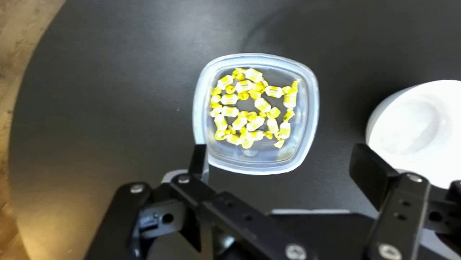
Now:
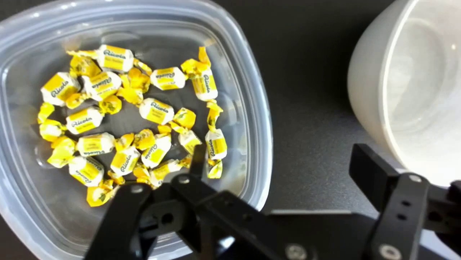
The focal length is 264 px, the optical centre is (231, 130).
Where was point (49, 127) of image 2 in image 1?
[215, 98]
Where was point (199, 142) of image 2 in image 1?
[276, 126]
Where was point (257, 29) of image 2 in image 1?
[328, 78]
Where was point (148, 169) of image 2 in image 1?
[248, 131]
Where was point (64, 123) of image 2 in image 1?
[221, 98]
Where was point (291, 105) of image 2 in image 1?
[332, 123]
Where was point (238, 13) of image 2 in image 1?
[320, 67]
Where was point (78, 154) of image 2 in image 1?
[221, 113]
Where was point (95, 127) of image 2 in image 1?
[233, 103]
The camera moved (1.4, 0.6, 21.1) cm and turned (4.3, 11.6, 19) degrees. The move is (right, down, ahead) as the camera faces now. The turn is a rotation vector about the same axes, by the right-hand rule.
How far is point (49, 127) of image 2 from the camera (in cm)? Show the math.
Same point in image 1: (215, 98)
Lens distortion: small
With the camera's turn undone = (215, 98) rotated by (-4.3, -11.6, -19) degrees = (154, 133)
Shift in x = 154 − 49 = 105 px
Pixels from centre = 154 − 231 = -77 px
Depth = (focal length × move right − pixels from centre × move ahead) / shift = (264 × 1.4 − (-77) × 21.1) / 105 = (369.6 − (-1624.7)) / 105 = 1994.3 / 105 = 19.0 cm
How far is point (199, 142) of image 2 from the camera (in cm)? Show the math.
Same point in image 1: (276, 126)
Lens distortion: small
With the camera's turn undone = (276, 126) rotated by (-4.3, -11.6, -19) degrees = (223, 140)
Shift in x = 223 − 199 = 24 px
Pixels from centre = 223 − 231 = -8 px
Depth = (focal length × move right − pixels from centre × move ahead) / shift = (264 × 1.4 − (-8) × 21.1) / 24 = (369.6 − (-168.8)) / 24 = 538.4 / 24 = 22.4 cm
